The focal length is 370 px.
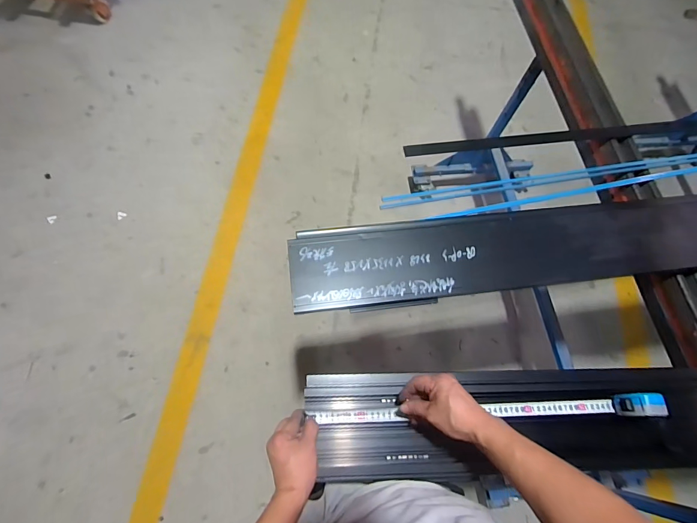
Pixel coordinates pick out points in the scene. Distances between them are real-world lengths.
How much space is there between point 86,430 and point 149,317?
0.469 metres

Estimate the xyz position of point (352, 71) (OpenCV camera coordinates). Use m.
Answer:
(0.027, -1.145, 2.238)

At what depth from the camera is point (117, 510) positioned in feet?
4.427

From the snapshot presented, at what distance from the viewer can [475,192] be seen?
1928 mm

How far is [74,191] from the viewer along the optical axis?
1825mm

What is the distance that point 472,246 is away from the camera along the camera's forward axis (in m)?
0.774

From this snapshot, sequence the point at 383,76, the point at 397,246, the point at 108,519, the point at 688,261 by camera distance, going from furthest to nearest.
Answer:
the point at 383,76 → the point at 108,519 → the point at 688,261 → the point at 397,246

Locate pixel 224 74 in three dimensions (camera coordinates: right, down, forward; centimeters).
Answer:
(-73.3, -111.0, 219.7)

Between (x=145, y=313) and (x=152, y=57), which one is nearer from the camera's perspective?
(x=145, y=313)

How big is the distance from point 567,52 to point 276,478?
4.312ft

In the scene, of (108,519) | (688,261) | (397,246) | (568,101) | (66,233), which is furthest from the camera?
(66,233)

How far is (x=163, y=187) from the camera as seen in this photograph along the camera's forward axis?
5.986 feet

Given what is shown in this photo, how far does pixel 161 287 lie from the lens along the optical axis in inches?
64.06

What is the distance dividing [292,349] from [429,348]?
0.587m

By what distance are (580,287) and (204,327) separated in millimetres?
1723

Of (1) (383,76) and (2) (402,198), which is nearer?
(2) (402,198)

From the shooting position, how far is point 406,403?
24.14 inches

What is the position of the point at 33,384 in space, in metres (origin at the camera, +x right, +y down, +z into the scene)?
(-1.253, 0.491, 1.478)

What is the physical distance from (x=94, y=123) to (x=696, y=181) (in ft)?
10.821

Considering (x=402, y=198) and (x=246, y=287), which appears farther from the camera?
(x=402, y=198)

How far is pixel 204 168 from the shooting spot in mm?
1893

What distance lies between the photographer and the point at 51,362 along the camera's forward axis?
59.50 inches

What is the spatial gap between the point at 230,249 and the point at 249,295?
0.785ft
